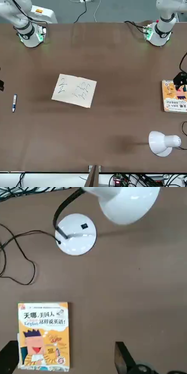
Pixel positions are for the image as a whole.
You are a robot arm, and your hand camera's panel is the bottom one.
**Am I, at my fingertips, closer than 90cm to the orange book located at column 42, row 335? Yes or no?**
yes

